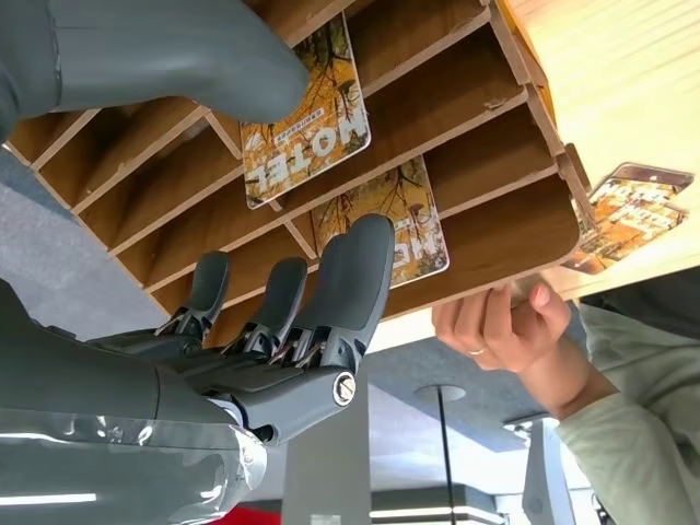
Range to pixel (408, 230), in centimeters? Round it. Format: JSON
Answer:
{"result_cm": 18}
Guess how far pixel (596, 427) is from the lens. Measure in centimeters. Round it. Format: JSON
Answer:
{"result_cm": 61}
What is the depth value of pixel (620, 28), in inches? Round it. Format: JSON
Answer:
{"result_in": 10}
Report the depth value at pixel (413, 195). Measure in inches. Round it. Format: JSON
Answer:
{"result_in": 7}
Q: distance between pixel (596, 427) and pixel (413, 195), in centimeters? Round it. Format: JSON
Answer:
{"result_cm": 57}
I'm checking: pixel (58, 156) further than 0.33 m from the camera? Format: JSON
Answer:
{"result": false}
